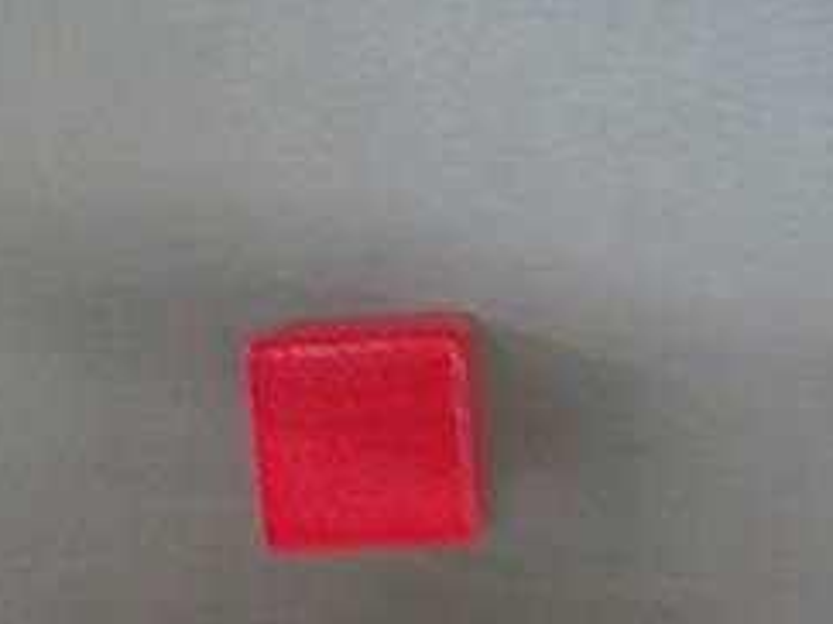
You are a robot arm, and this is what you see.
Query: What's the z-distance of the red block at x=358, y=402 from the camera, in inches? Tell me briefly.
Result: The camera is 12.1 inches from the red block at x=358, y=402.
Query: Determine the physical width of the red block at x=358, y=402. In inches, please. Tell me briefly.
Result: Best guess: 2.1 inches.
